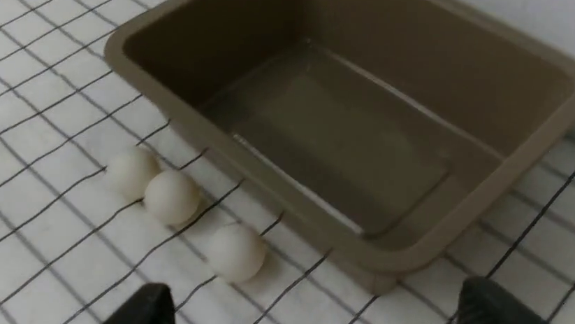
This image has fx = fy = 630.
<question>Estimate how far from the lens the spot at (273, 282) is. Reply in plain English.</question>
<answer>The spot at (273, 282) is at a depth of 441 mm.</answer>
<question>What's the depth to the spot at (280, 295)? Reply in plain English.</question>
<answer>The spot at (280, 295) has a depth from the camera of 433 mm.</answer>
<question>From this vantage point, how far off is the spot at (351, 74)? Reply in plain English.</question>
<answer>The estimated depth of the spot at (351, 74) from the camera is 578 mm.</answer>
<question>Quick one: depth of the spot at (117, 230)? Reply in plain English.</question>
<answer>The z-distance from the camera to the spot at (117, 230) is 477 mm.</answer>
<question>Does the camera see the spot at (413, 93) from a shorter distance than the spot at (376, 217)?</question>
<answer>no</answer>
